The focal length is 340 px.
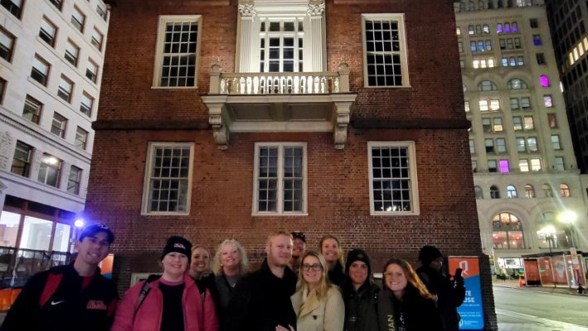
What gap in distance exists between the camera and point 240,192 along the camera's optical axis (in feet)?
35.8

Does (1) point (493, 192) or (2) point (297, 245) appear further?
(1) point (493, 192)

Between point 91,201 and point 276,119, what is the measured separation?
6.48 meters

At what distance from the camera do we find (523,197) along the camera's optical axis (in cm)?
5456

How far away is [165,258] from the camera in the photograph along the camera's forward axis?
3028mm

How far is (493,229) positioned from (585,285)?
25657 mm

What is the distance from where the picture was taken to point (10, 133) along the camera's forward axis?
2138 cm

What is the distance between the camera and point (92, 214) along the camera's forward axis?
35.4ft

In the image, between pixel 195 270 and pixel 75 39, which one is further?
pixel 75 39

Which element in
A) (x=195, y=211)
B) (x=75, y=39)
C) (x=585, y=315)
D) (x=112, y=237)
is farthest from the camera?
(x=75, y=39)

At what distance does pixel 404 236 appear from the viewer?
411 inches

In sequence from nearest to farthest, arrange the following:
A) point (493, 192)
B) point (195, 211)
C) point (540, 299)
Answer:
point (195, 211)
point (540, 299)
point (493, 192)

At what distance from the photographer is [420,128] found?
1154cm

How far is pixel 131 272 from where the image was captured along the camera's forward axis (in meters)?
10.2

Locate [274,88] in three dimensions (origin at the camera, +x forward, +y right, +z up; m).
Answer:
(11.06, -0.64, 2.39)

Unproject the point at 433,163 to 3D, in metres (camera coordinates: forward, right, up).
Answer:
(11.18, 4.49, 0.04)

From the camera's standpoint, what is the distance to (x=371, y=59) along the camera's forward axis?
41.8 feet

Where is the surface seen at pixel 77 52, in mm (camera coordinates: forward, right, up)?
(28269, -17409, 8944)

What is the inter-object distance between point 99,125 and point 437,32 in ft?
40.0

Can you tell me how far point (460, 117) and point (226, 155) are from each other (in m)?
7.84

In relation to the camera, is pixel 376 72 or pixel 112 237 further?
pixel 376 72

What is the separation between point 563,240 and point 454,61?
56.5m

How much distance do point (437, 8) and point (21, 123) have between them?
24.6 metres
